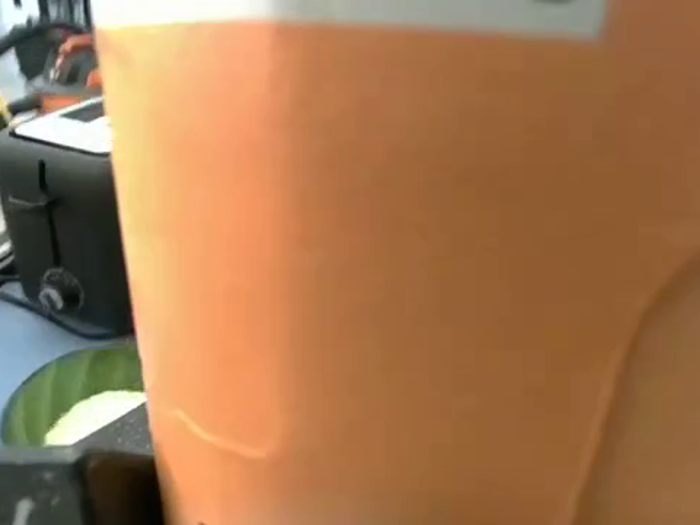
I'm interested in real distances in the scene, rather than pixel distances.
the point at (95, 206) → the point at (105, 206) length: 7 mm.
the point at (57, 302) ↔ the point at (29, 368) distance: 60 mm.
measured distance the point at (54, 41) to the point at (5, 416): 2676 mm.
distance camera to the point at (29, 368): 382 mm.
camera depth of the point at (57, 302): 388 mm.
the point at (92, 358)/the point at (105, 206) farther from lens: The point at (105, 206).
camera-nearest of the point at (5, 416) and the point at (95, 206): The point at (5, 416).
